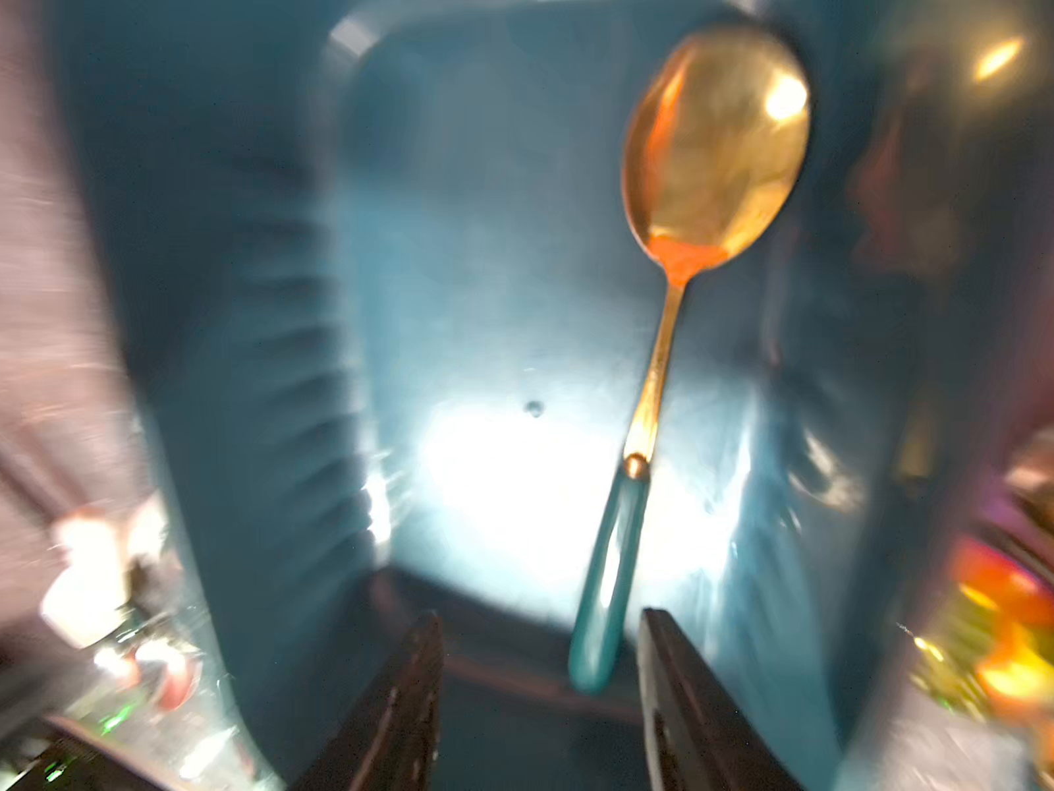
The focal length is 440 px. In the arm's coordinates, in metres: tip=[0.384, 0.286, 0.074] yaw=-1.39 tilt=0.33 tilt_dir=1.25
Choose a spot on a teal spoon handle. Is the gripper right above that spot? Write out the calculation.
Teal spoon handle: pixel (611, 569)
Where the gripper would land: (595, 491)
Error right in the image ≈ 0.007 m
Error up in the image ≈ -0.026 m
Image right, in the arm's axes = (cos(yaw), sin(yaw)) = (cos(-1.39), sin(-1.39)) = (0.180, -0.984)
Image up, in the arm's axes = (-sin(yaw), cos(yaw)) = (0.984, 0.180)
Move = error right × image right + error up × image up = 0.007 × (0.180, -0.984) + (-0.026) × (0.984, 0.180) = (-0.024, -0.012) m
New position = tip + move = (0.384, 0.286) + (-0.024, -0.012) = (0.360, 0.274) m
Distance to move = √((-0.024)² + (-0.012)²) = 0.027 m
Lined up (within 0.02 m)? 0.027 ≥ 0.02, so no
